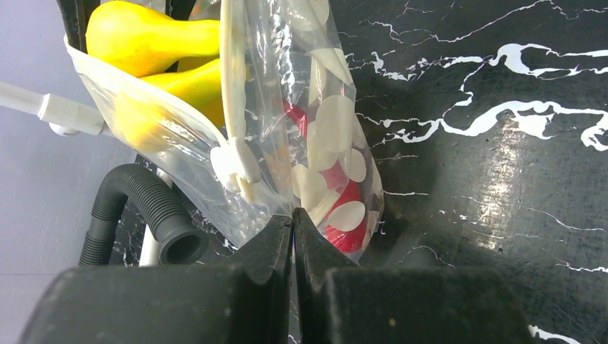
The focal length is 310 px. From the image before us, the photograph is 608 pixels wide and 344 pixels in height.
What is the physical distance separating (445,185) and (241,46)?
6.50 inches

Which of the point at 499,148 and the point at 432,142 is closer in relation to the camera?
the point at 499,148

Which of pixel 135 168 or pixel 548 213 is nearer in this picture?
pixel 548 213

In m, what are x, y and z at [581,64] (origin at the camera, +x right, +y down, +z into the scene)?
(0.163, -0.063, 0.176)

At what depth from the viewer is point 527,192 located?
181mm

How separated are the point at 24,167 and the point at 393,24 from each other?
1.942ft

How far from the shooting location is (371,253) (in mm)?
240

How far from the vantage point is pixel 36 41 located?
0.488 m

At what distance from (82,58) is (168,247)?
0.769 ft

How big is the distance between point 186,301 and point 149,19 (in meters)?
0.131

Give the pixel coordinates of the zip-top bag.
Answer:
(315,143)

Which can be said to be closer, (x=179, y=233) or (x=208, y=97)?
(x=208, y=97)

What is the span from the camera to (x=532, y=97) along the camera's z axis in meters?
0.189

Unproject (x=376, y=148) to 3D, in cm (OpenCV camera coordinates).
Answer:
(6.4, -2.2, 25.5)

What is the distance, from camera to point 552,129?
0.587 ft

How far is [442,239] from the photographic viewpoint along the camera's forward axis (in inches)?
8.18

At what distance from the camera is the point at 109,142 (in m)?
0.583

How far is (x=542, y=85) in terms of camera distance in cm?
18.6
